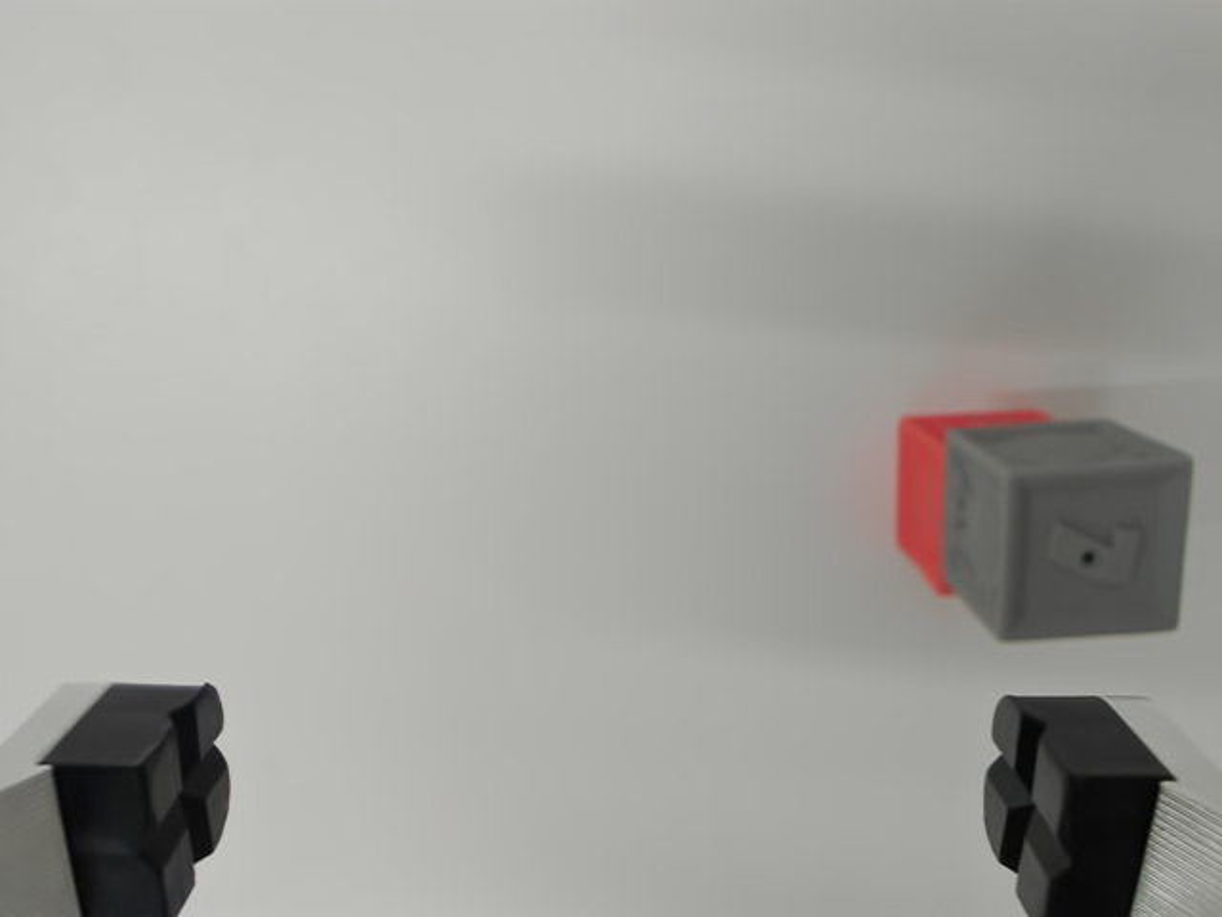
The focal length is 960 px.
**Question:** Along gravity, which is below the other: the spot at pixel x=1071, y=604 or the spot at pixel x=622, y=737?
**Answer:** The spot at pixel x=622, y=737

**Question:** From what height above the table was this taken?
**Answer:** 14.8 in

